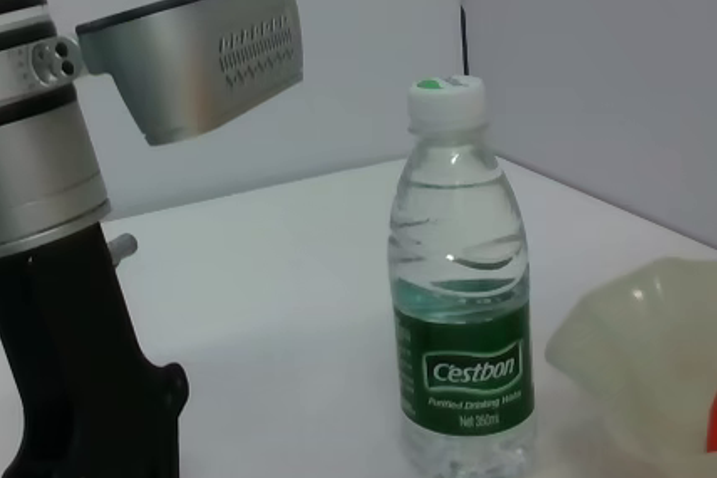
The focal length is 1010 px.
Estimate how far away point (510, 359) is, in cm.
43.3
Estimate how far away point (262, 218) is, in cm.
82.9
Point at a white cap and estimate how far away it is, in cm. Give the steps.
Location: (443, 104)
Edges: (408, 108), (485, 101)
Apparent size = sqrt((485 - 408)**2 + (108 - 101)**2) = 77 px
Actual size ~ 3.1 cm
Distance = focal length * actual size / apparent size = 1010 * 3.1 / 77 = 40.7 cm
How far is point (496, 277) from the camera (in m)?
0.425
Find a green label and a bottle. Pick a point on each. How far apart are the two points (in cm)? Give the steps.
Green label: at (464, 373), depth ~ 43.0 cm
Bottle: at (458, 239), depth ~ 42.2 cm
Offset in the image plane ~ 5.7 cm
Depth offset = 43.0 - 42.2 = 0.8 cm
Straight-line distance = sqrt(offset in the image plane**2 + depth offset**2) = sqrt(5.7**2 + 0.8**2) = 5.8 cm
